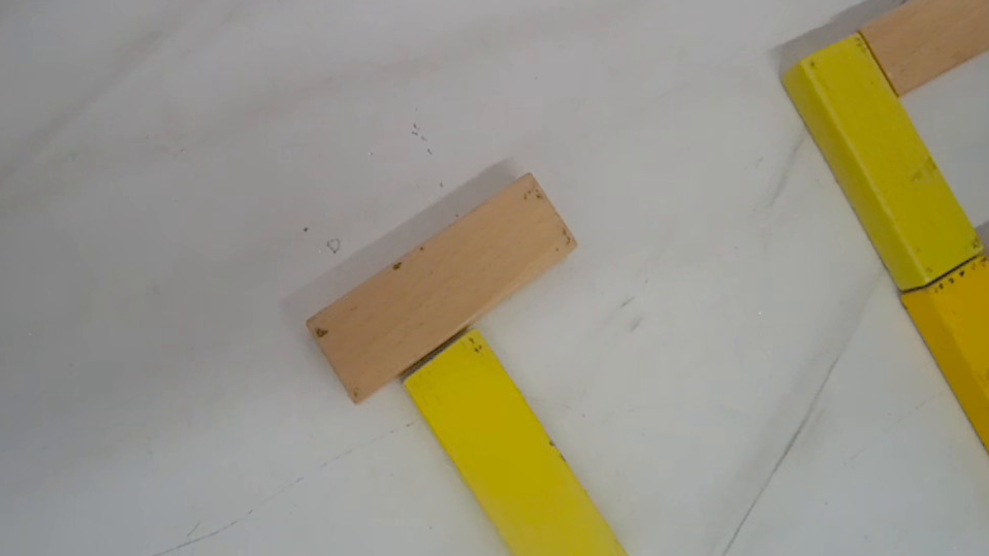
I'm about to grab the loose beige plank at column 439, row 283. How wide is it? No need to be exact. 0.03 meters
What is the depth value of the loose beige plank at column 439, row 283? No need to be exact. 0.23 meters
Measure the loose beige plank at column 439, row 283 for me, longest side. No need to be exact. 0.09 meters
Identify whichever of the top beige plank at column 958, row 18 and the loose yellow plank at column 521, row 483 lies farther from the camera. the top beige plank
